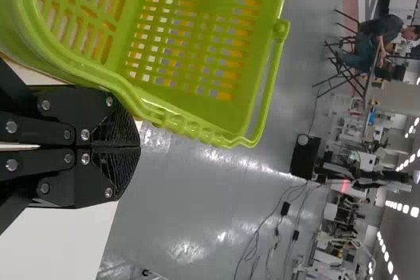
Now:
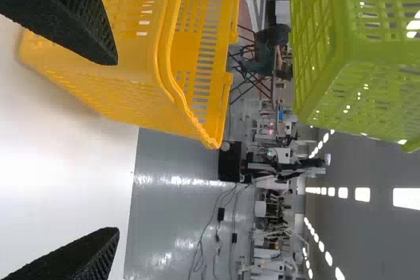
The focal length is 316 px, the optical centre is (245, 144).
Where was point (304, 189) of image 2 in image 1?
[384, 202]
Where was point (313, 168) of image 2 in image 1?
[397, 183]
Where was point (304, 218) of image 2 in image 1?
[377, 232]
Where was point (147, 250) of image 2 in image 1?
[199, 227]
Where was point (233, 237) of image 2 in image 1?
[294, 234]
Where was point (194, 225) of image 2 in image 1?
[254, 213]
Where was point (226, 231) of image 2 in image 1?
[288, 227]
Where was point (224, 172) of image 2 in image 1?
[297, 166]
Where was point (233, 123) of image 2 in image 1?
[318, 117]
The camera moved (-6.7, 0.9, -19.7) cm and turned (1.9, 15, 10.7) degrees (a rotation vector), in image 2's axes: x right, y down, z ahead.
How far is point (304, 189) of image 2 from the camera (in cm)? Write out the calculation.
Match in image 1: (384, 202)
Lens distortion: small
Corrected for the turn = (384, 202) rotated by (-1.9, -15, -10.7) degrees = (303, 190)
Parallax in x = 303 - 304 = -1 px, too small to triangulate
Depth ≈ 770.2 cm
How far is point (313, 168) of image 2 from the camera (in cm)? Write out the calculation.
Match in image 1: (397, 183)
Lens distortion: small
Corrected for the turn = (397, 183) rotated by (-1.9, -15, -10.7) degrees = (310, 171)
Parallax in x = 310 - 313 = -3 px, too small to triangulate
Depth ≈ 448.5 cm
